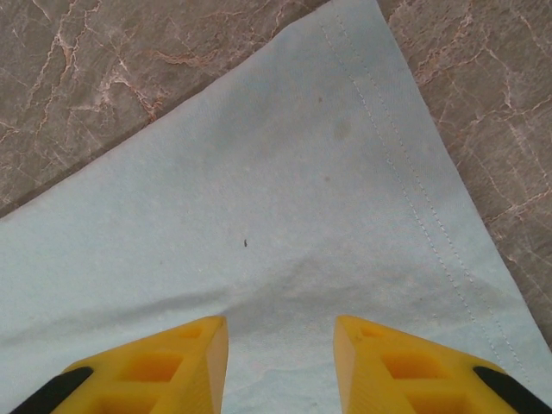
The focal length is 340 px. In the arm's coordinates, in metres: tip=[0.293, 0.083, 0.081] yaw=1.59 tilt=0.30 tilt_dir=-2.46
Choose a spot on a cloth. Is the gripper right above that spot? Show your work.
Cloth: pixel (309, 155)
Going straight down, the gripper lands at: (307, 249)
Error right in the picture ≈ 0.000 m
Error up in the picture ≈ 0.044 m
Picture right, in the arm's axes = (cos(yaw), sin(yaw)) = (cos(1.59), sin(1.59)) = (-0.019, 1.000)
Picture up, in the arm's axes = (-sin(yaw), cos(yaw)) = (-1.000, -0.019)
Move = error right × picture right + error up × picture up = 0.000 × (-0.019, 1.000) + 0.044 × (-1.000, -0.019) = (-0.044, -0.001) m
New position = tip + move = (0.293, 0.083) + (-0.044, -0.001) = (0.249, 0.082) m
Distance to move = √((-0.044)² + (-0.001)²) = 0.044 m
Lined up (within 0.02 m)? 0.044 ≥ 0.02, so no
